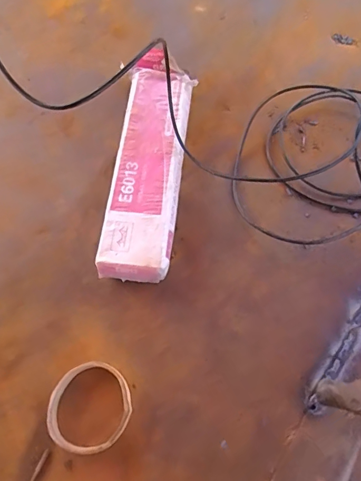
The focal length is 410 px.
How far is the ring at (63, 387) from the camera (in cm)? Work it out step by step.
Opposite edges: (90, 361), (90, 454)
True size ≈ 10.2 cm
Size in the image = 454 − 361 = 93 px
Distance = focal length × true size ÷ size in the image = 410 × 10.2 ÷ 93 = 45.0 cm
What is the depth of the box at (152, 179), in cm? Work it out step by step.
Opposite edges: (158, 47), (124, 281)
True size ≈ 32.6 cm
Size in the image = √((158 − 124)² + (281 − 47)²) = 236 px
Distance = focal length × true size ÷ size in the image = 410 × 32.6 ÷ 236 = 56.6 cm
